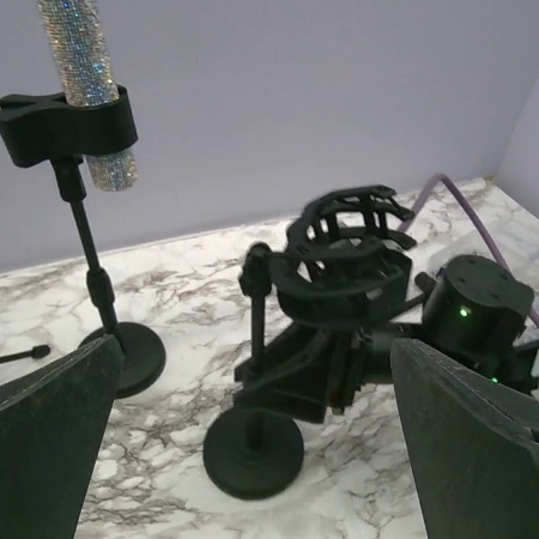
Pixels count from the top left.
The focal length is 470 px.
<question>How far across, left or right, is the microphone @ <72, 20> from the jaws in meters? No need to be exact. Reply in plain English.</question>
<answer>0.13 m left, more or less.</answer>
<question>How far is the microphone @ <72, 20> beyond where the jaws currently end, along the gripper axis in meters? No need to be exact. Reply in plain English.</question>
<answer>Approx. 0.26 m.</answer>
